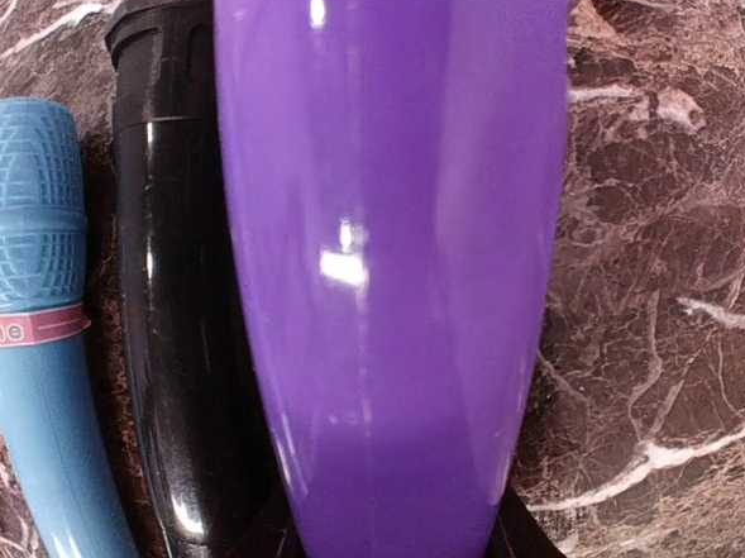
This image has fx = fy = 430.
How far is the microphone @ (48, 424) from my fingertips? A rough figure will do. 95 mm
